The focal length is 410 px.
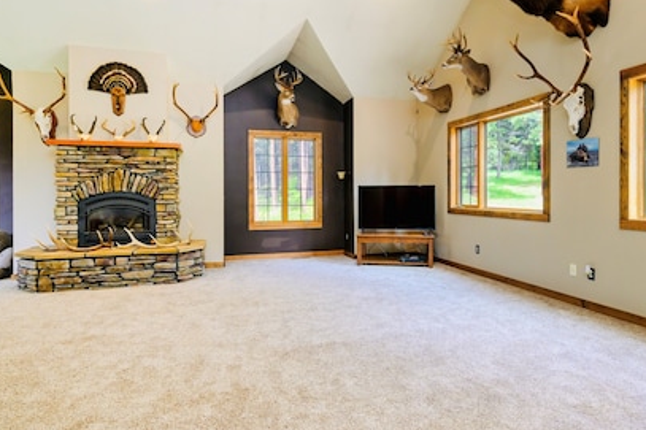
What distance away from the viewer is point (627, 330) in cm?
343

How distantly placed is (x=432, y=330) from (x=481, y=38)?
13.6 feet

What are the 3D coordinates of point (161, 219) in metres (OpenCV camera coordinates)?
(-2.29, 0.05, 6.06)

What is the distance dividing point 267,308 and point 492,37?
4433 mm

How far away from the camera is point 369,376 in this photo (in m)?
2.70

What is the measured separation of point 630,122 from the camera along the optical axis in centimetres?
356

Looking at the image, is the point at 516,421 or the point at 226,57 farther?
the point at 226,57

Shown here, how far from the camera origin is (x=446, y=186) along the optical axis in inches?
254

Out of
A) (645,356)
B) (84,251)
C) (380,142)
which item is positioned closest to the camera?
(645,356)

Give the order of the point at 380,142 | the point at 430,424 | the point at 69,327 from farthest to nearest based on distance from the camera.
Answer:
the point at 380,142
the point at 69,327
the point at 430,424

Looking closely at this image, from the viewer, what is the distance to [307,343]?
3.29 m

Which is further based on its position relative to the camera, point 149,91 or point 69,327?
point 149,91

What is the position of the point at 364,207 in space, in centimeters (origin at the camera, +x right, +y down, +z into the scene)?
(69, -14, 675)

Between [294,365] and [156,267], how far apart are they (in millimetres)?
3298

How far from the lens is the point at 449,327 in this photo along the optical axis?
3614mm

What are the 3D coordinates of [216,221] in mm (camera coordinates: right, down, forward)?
(-1624, 85, 6523)

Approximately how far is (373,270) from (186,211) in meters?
2.96

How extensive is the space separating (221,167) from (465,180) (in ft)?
12.4

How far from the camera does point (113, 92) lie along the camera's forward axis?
5.87 meters

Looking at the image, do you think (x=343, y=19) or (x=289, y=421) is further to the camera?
(x=343, y=19)

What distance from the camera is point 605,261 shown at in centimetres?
386

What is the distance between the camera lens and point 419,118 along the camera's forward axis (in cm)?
722

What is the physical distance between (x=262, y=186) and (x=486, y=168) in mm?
3790
